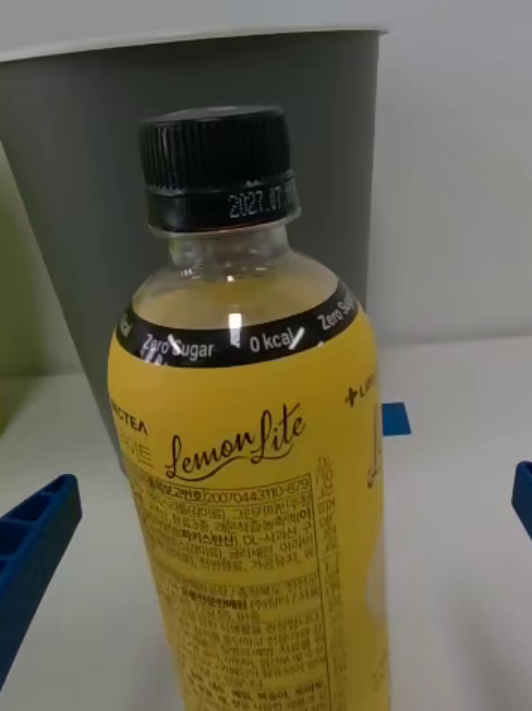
How far is the spot at (239,78) from me, looking through this camera (metres)? Just the number.
0.209
How far is the gray bin located at (90,179) from me, looking through this camera (metres)? Just the number.
0.235
How far is the yellow-orange plastic bottle located at (248,495) from me, looking through this camera (metres)? Just the number.
0.118
How far is the spot at (191,152) from me, looking through this camera (metres)? Just the number.
0.104
How far is the spot at (114,660) from me, looking through this camera (metres)? Just the number.
0.247
How far is the spot at (48,222) from me, looking through this camera (metres)? Just the number.
0.266
